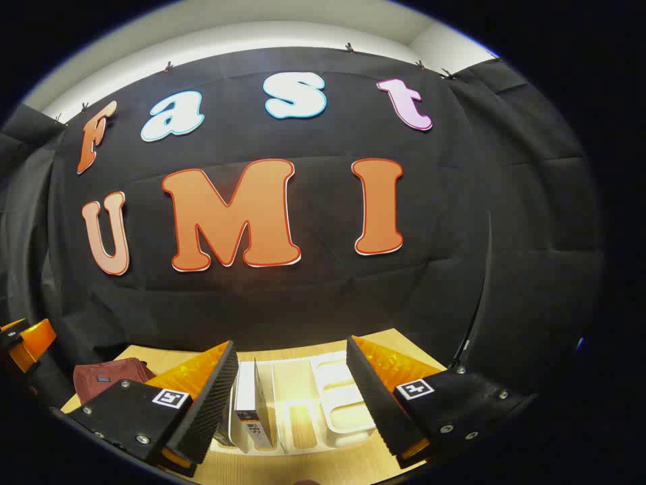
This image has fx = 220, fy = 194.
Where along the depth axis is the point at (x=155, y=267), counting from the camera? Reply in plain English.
In this image, the depth of the point at (x=155, y=267) is roughly 46.9 centimetres.
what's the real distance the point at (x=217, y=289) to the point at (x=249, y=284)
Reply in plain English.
The segment joining the point at (x=217, y=289) and the point at (x=249, y=284) has a length of 9.6 centimetres.
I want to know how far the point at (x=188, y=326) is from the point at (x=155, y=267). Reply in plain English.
The segment joining the point at (x=188, y=326) and the point at (x=155, y=267) has a length of 24.6 centimetres.
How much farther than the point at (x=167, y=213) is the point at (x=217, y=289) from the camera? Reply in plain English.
The depth gap between the point at (x=167, y=213) and the farther point at (x=217, y=289) is 8.2 centimetres.
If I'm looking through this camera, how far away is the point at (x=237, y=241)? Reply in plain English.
The camera is separated from the point at (x=237, y=241) by 50.9 centimetres.
